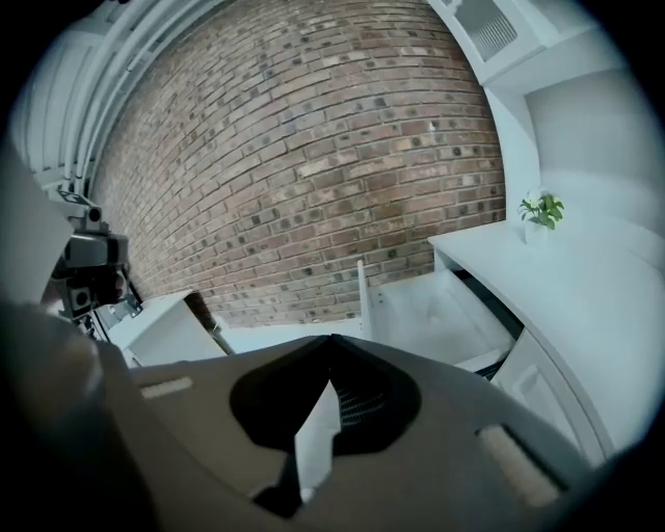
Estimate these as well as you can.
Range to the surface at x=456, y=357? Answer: It's 259 millimetres away.
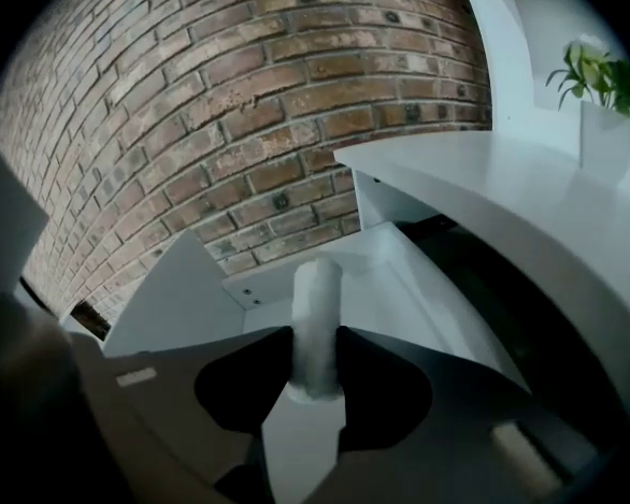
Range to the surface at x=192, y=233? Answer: It's 222 millimetres away.
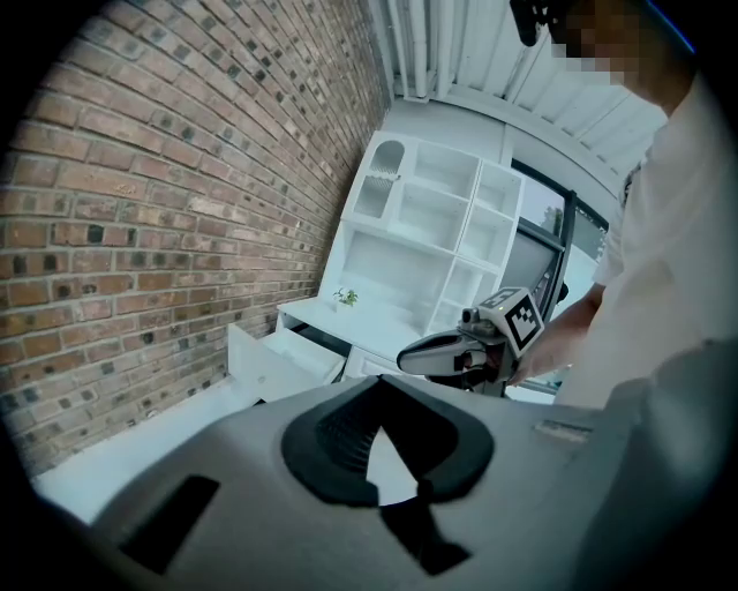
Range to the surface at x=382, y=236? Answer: It's 1142 millimetres away.
